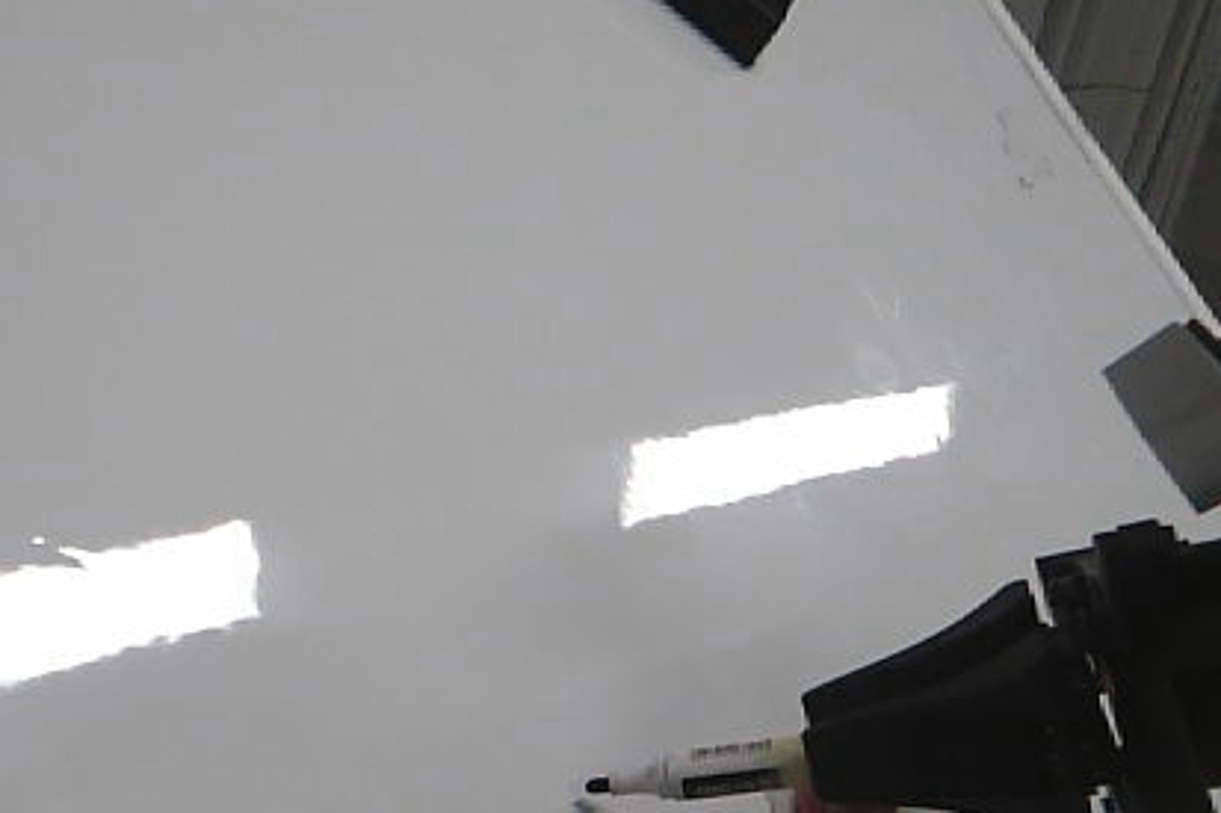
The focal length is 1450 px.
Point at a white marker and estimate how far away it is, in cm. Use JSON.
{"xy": [770, 764], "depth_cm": 42.2}
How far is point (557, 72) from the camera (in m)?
0.640
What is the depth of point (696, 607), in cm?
51.5
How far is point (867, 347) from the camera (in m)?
0.652
